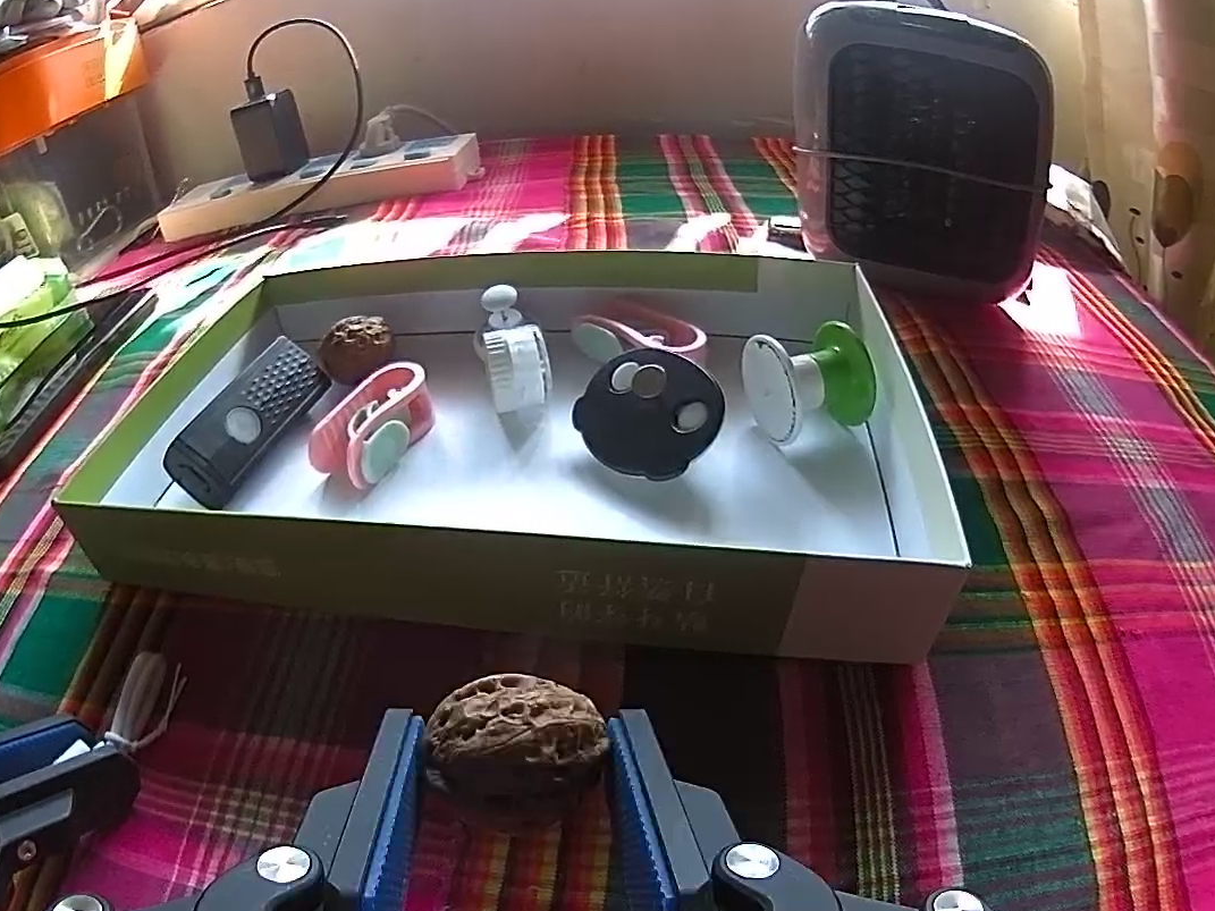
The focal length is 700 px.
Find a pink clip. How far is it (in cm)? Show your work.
Position in the image: (364, 436)
Endpoints: (328, 473), (426, 375)
Apparent size = sqrt((426 - 328)^2 + (473 - 375)^2) = 139 px
Physical size ≈ 4.5 cm
Distance = focal length * physical size / apparent size = 700 * 4.5 / 139 = 22.7 cm
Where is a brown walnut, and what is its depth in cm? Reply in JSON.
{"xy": [515, 748], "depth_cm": 10.5}
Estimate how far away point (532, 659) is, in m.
0.167
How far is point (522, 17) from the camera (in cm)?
46.4
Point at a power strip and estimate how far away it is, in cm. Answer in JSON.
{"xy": [433, 165], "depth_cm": 41.7}
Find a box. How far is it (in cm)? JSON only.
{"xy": [616, 548], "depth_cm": 13.9}
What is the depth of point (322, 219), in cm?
41.8
